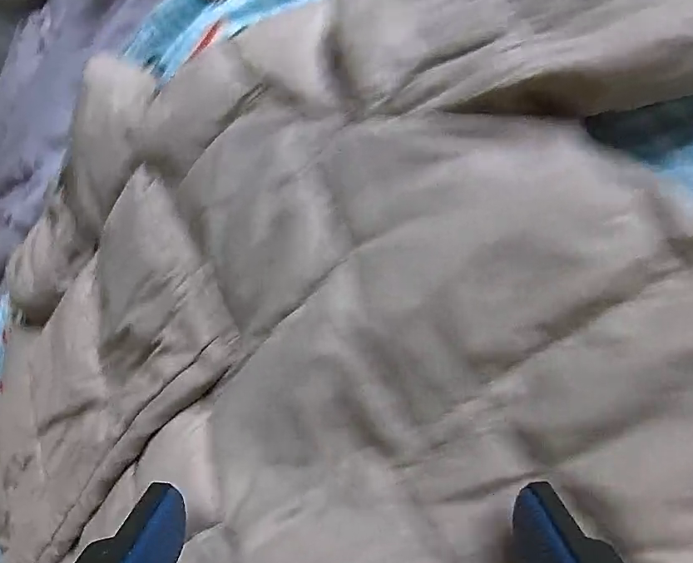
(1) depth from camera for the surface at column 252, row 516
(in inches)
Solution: 6.8 inches
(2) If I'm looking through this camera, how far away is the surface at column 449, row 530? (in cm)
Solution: 13.0 centimetres
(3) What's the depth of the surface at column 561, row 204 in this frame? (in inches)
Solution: 5.6 inches
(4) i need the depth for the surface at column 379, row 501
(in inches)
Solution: 5.7 inches
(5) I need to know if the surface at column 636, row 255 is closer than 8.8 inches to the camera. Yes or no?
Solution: yes
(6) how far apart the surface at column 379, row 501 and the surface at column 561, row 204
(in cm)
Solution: 10.5 centimetres
